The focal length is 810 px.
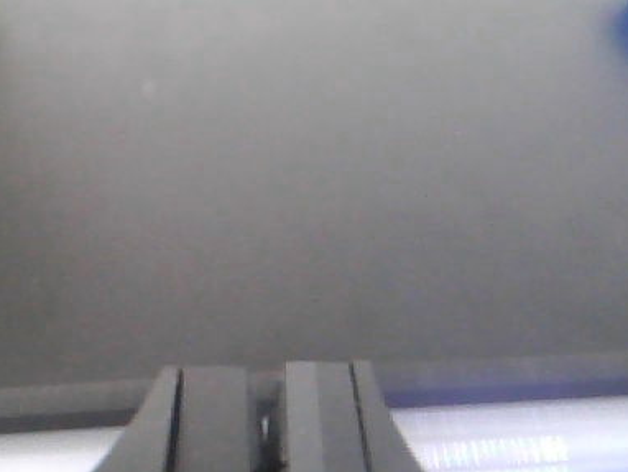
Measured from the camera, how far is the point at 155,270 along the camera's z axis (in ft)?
1.141

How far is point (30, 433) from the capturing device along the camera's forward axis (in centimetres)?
28.5

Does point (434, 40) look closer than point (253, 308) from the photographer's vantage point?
No

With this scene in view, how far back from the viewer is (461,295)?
332mm

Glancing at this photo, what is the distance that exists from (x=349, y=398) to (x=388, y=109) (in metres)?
0.365

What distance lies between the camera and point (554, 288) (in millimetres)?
337

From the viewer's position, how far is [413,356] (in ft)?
1.005

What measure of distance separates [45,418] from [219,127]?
0.675 ft

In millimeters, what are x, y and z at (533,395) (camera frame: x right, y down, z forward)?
(75, 55, 287)

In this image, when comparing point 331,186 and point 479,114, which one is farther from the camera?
point 479,114

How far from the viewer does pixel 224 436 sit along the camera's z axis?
102 mm

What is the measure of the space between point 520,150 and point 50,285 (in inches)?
9.53

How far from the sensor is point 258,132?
440 mm

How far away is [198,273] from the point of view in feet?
1.137

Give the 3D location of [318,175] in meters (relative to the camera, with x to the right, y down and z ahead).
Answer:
(0.002, -0.030, 0.405)

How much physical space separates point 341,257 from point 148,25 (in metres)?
0.292

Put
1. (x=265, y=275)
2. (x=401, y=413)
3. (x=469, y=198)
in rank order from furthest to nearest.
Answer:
1. (x=469, y=198)
2. (x=265, y=275)
3. (x=401, y=413)

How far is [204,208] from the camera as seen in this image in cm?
38.3

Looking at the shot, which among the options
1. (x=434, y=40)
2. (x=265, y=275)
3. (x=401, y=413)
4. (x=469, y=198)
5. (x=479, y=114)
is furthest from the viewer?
(x=434, y=40)

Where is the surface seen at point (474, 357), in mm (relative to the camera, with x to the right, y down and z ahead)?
(59, 45, 305)

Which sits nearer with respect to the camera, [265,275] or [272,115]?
[265,275]

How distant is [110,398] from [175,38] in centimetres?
31.6

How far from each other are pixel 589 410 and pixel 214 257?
163 mm
